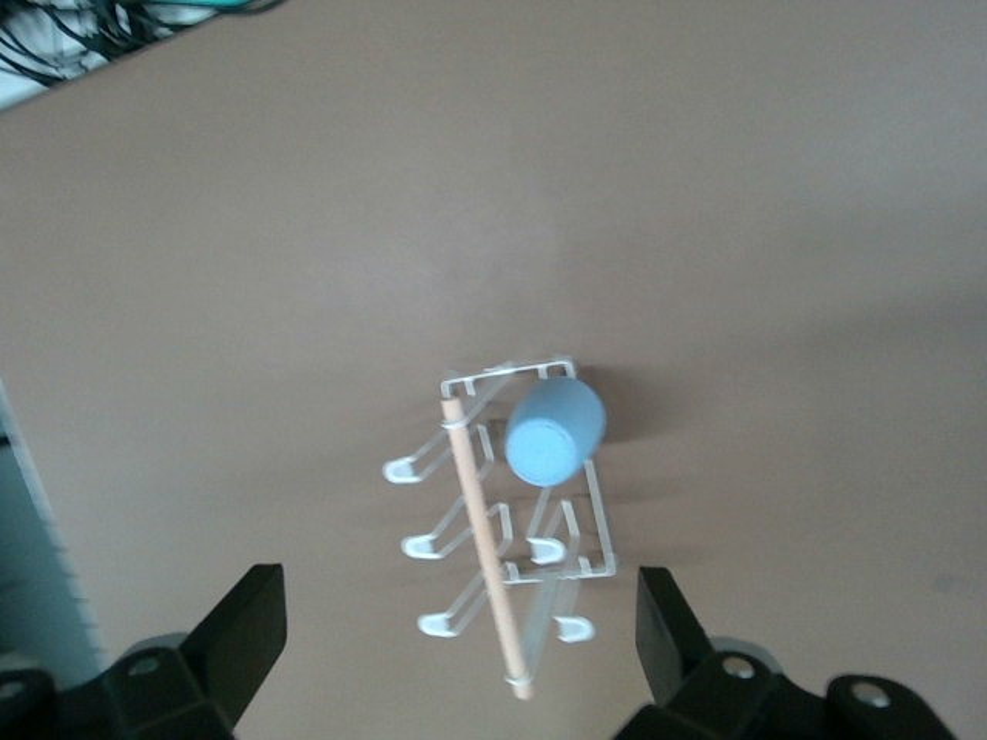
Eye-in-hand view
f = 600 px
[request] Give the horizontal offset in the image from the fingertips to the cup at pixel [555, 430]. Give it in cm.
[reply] Something like 5.1 centimeters to the right.
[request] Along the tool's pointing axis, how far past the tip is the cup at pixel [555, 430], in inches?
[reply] Around 10.7 inches to go.
